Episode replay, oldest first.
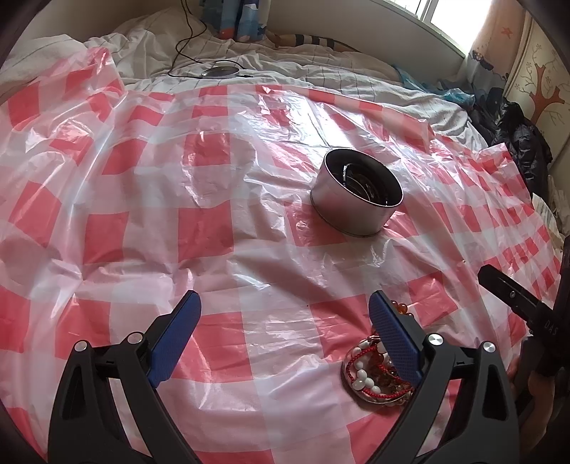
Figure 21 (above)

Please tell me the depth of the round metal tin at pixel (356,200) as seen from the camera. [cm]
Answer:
19.4 cm
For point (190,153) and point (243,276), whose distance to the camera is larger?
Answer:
Point (190,153)
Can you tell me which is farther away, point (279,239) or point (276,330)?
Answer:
Point (279,239)
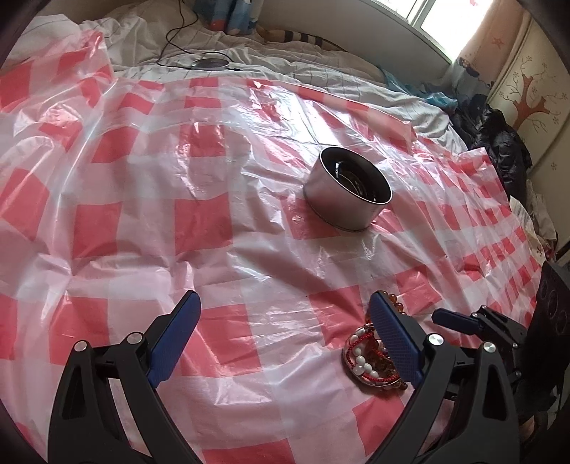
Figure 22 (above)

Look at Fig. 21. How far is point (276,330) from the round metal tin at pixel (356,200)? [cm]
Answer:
13.3 cm
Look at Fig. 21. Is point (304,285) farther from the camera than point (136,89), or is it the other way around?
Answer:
Point (136,89)
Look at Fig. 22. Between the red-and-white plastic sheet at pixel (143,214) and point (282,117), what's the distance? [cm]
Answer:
27.2 cm
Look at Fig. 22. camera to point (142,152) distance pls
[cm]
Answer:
19.3 cm
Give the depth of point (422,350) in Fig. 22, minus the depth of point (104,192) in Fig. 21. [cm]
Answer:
-12.1 cm
